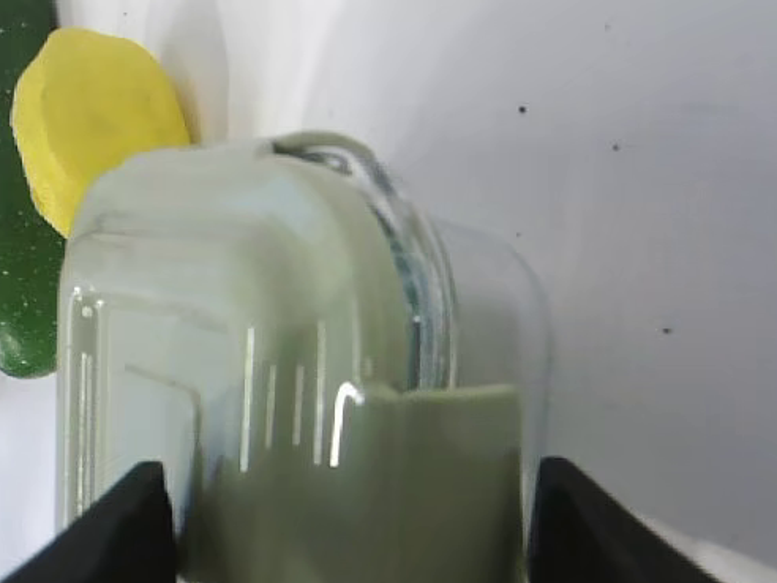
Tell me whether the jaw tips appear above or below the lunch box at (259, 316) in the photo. below
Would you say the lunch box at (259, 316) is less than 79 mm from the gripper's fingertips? yes
